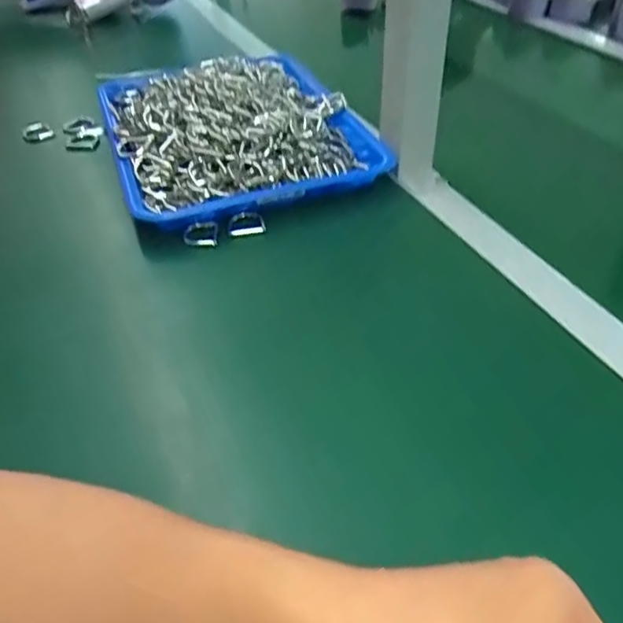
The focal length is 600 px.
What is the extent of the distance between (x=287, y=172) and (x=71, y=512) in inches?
15.02

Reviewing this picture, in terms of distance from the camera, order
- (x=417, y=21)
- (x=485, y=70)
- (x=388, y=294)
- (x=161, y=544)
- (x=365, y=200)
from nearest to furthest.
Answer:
(x=161, y=544)
(x=417, y=21)
(x=365, y=200)
(x=388, y=294)
(x=485, y=70)

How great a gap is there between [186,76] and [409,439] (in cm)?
45.2

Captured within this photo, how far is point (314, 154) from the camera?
567mm

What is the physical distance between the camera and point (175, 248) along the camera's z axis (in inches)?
20.78

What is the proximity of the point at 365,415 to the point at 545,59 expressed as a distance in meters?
0.73

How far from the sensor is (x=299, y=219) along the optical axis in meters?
0.56

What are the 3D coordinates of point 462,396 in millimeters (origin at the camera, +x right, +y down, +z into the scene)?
(161, 90, 644)

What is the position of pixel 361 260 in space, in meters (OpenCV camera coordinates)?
(0.049, -0.050, 0.596)

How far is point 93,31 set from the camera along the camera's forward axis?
0.97m

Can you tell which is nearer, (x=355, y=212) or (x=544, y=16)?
(x=355, y=212)

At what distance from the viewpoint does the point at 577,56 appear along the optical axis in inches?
38.25

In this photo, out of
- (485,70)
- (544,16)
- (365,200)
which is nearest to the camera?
(365,200)

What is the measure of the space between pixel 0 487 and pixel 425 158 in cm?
45.2

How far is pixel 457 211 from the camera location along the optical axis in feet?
1.92

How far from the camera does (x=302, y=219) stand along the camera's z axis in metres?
0.56

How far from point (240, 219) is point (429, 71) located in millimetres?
208

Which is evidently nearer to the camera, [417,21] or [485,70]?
[417,21]

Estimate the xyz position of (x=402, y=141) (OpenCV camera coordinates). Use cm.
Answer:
(8.4, -15.8, 56.0)

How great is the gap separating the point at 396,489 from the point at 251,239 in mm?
309

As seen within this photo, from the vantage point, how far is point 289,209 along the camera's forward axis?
1.804 feet

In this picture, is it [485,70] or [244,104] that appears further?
[485,70]

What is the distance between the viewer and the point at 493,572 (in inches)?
9.11
